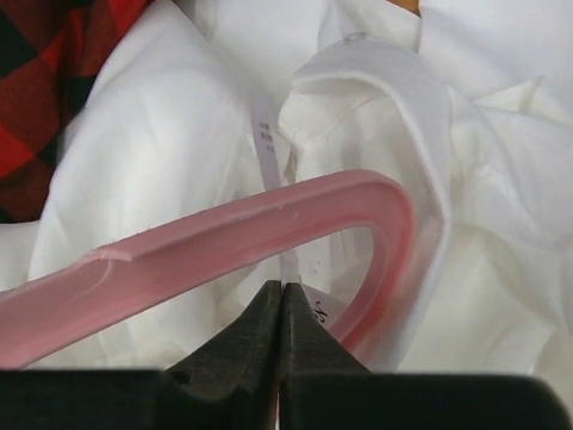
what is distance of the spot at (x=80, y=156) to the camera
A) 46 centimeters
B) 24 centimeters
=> B) 24 centimeters
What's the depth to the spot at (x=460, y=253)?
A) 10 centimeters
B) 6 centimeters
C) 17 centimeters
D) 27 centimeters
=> C) 17 centimeters
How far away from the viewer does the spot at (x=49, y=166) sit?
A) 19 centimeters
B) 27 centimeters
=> B) 27 centimeters
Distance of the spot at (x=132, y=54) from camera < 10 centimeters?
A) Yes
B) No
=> B) No
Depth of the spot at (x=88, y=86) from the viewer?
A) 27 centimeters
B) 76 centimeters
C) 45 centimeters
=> A) 27 centimeters
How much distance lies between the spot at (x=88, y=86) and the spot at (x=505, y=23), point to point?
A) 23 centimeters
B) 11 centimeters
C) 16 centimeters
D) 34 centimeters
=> A) 23 centimeters
